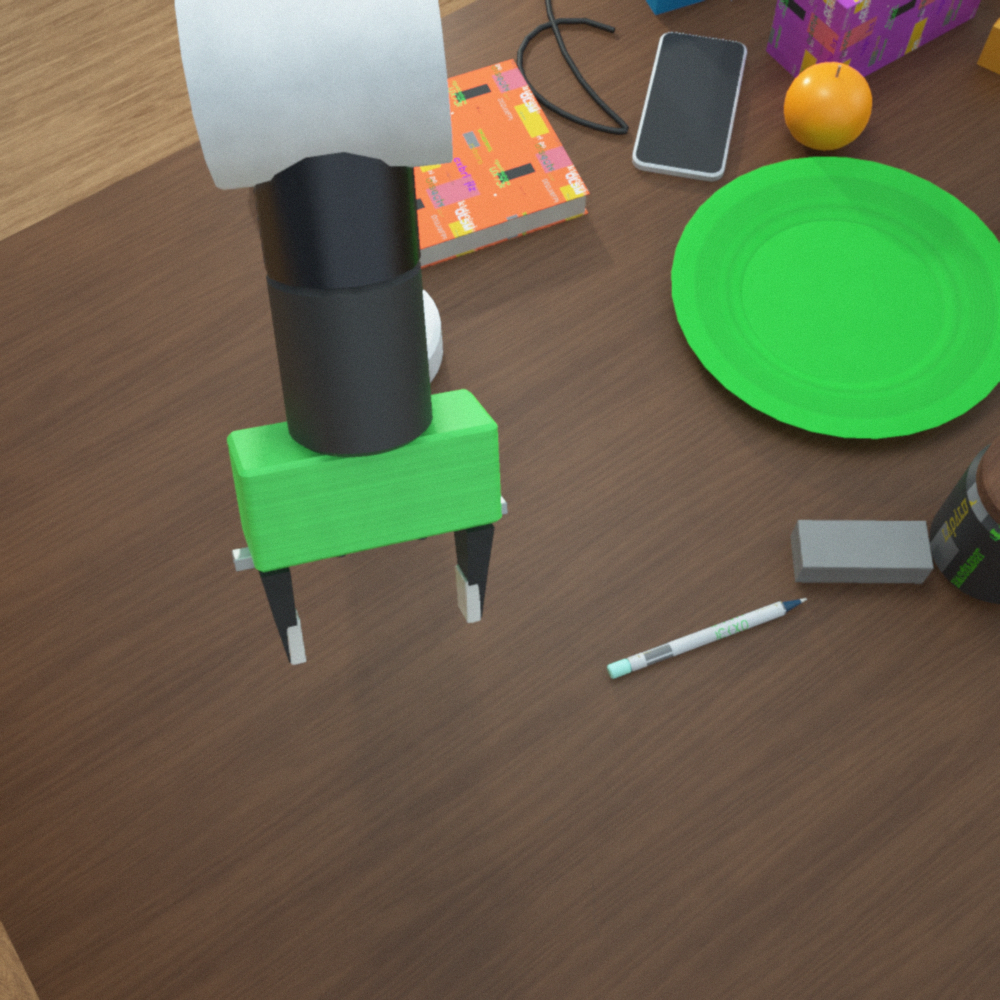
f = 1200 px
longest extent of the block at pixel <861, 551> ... 85 mm
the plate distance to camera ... 873 mm
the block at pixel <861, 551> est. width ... 39 mm
